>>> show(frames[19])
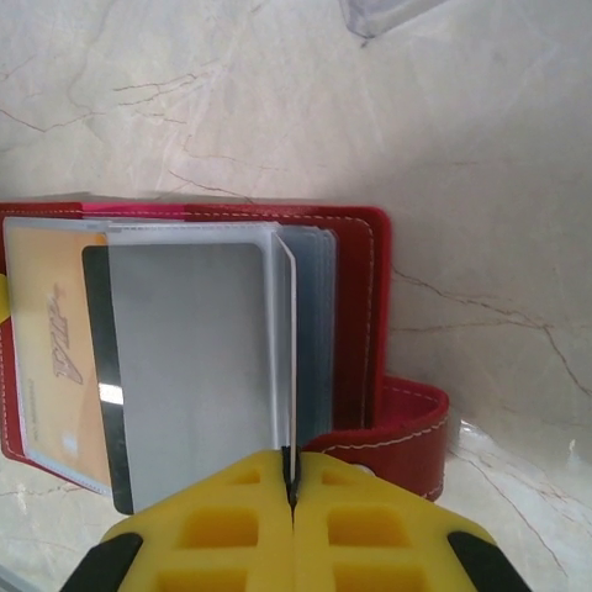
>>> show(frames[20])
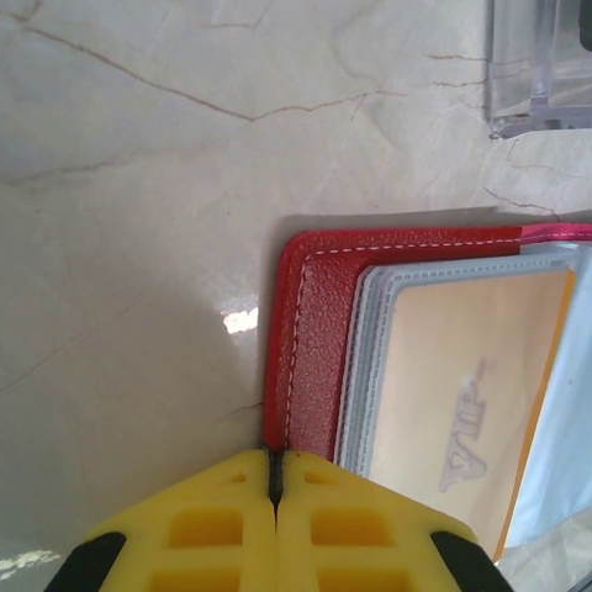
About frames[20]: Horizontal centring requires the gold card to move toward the left.
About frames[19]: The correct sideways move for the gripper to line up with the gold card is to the left.
